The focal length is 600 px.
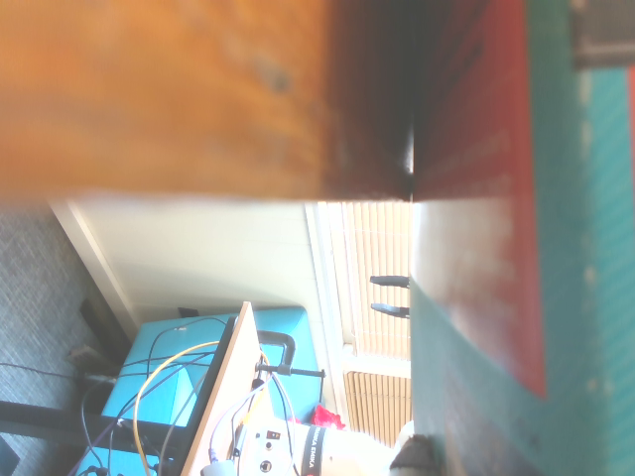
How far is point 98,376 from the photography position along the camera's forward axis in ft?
6.515

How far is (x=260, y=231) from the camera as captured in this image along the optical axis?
174.8 cm

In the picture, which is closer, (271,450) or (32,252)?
(271,450)

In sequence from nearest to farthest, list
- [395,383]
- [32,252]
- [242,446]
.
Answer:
[242,446], [32,252], [395,383]

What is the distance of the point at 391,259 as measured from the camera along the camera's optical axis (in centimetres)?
180.8

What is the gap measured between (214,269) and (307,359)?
0.450 m

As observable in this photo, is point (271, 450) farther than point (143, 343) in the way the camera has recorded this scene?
No

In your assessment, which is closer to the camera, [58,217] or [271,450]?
[271,450]

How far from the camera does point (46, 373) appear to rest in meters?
1.763

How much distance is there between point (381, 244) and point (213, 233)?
495mm

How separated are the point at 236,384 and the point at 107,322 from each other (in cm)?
109.1

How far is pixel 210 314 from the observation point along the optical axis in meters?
2.021

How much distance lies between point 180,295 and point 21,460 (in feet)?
2.085

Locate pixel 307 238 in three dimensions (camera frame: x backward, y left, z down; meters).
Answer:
(-1.749, 0.035, 0.019)

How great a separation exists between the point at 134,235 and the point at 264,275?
407 mm

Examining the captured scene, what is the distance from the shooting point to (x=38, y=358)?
1724 mm

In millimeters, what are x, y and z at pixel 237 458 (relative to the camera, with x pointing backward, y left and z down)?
(-1086, 146, 407)

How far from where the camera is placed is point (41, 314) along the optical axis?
5.665 ft

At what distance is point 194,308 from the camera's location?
2.010m

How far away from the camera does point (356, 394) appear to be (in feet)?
7.546

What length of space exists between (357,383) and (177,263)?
0.841 metres

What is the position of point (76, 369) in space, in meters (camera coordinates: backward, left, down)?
(-1.910, 0.762, 0.433)

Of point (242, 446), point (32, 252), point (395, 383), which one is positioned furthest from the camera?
point (395, 383)
